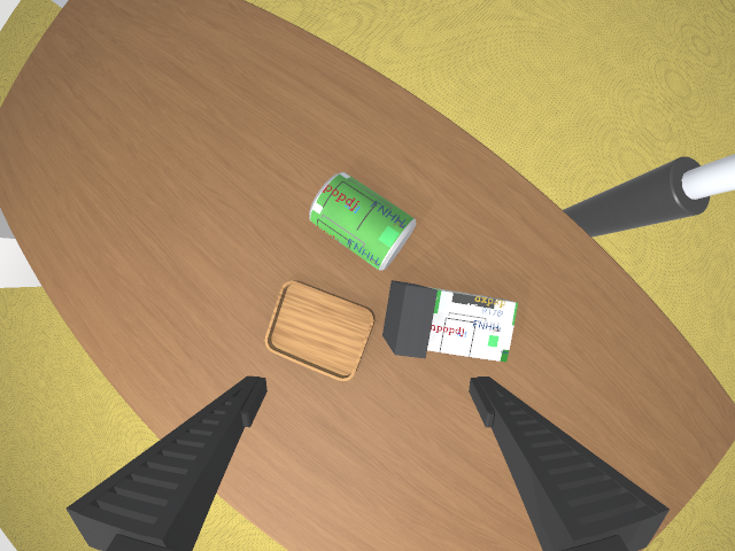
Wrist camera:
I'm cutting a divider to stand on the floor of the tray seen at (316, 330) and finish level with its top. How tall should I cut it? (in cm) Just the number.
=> 1.5
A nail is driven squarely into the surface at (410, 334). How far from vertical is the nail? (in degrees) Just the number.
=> 13
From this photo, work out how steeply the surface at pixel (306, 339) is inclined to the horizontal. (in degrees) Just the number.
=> 0
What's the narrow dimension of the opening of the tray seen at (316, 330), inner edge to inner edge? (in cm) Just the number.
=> 9.3
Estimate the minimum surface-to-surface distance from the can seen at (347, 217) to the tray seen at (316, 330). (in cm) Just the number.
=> 5.2
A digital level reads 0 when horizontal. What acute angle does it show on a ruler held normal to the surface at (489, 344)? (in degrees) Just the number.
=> 90
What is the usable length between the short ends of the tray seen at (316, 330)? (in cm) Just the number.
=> 12.0
